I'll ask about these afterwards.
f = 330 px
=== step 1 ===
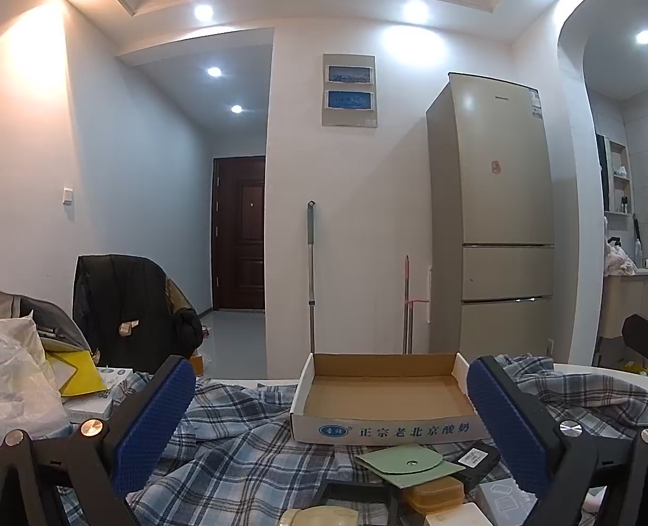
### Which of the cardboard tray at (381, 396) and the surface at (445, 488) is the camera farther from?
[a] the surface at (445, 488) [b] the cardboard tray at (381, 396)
b

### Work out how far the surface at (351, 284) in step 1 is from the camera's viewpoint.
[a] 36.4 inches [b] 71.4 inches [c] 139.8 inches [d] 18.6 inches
b

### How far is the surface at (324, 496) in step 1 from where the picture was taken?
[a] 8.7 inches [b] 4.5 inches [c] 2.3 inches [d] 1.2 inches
a

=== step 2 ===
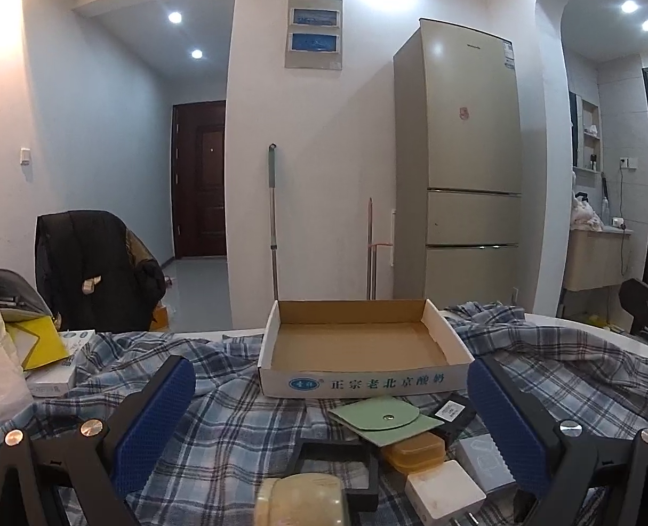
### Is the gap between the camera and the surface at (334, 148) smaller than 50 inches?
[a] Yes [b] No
b

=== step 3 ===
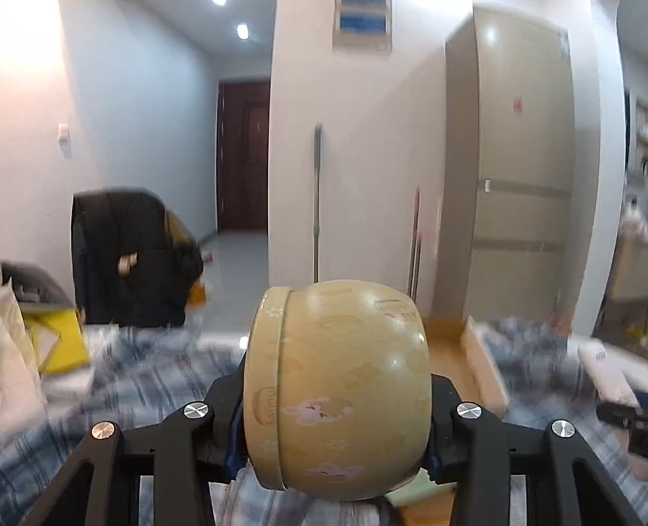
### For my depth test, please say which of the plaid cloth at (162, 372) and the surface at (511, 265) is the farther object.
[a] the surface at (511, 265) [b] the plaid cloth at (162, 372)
a

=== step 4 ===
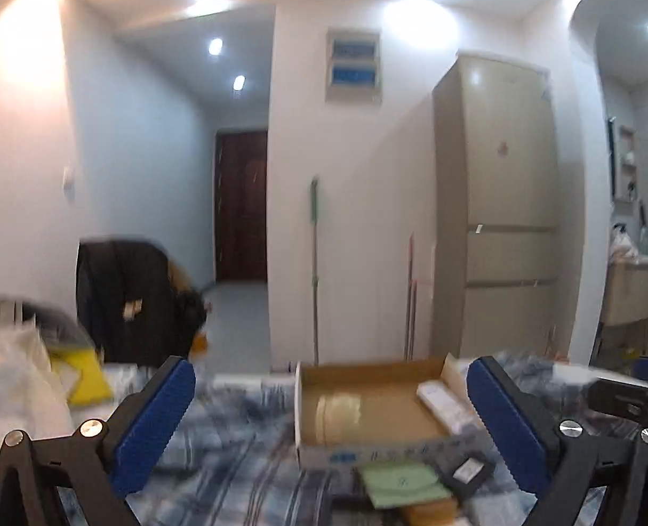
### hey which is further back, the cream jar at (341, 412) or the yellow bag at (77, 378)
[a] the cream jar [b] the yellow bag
b

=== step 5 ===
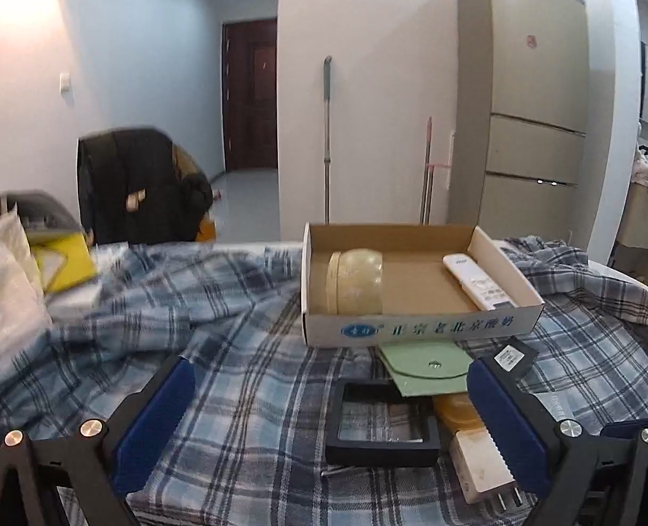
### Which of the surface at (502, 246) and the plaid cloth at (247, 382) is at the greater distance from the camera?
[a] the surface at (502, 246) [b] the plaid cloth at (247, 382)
a

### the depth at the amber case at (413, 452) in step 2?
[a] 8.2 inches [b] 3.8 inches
a

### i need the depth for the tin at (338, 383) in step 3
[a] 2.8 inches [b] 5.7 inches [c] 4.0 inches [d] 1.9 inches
a

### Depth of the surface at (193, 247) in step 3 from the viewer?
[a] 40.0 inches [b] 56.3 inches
b

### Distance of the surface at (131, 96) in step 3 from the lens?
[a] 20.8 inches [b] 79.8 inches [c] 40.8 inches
b

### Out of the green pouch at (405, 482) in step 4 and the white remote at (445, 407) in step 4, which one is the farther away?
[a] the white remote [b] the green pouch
a

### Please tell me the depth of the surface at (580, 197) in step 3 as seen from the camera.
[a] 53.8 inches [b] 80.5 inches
a

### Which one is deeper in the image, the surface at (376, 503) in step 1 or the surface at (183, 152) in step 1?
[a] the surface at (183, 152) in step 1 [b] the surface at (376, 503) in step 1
a

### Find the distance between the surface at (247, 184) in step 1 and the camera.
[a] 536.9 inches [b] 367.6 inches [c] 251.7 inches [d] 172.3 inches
d

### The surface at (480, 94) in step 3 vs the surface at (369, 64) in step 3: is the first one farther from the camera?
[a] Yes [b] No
b

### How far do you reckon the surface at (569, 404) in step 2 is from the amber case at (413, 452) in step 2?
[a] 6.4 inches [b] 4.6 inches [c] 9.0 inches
c

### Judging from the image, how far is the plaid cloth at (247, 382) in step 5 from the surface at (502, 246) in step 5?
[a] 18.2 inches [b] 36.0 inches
a

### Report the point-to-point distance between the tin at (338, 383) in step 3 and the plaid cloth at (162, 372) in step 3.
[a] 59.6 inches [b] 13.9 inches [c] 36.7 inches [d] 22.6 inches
b

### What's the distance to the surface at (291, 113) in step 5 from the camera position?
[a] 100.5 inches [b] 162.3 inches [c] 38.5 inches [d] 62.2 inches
d

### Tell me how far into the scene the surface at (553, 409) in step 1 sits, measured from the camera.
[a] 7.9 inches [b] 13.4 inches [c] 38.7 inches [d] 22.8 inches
b

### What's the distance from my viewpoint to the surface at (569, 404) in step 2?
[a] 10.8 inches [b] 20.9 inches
a

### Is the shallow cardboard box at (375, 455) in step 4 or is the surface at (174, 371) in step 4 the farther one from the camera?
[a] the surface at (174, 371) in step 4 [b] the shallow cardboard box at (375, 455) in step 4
b

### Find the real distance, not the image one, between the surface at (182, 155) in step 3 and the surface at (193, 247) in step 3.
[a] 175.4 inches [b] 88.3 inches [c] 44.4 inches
b

